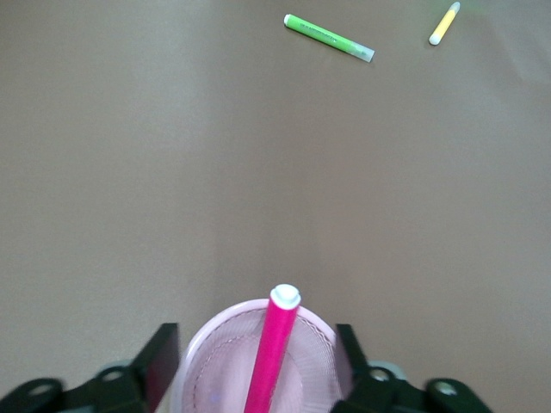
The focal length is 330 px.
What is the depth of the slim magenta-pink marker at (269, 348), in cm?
18.3
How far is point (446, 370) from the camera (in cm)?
26.4
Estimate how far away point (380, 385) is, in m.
0.104
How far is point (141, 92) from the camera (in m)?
0.360
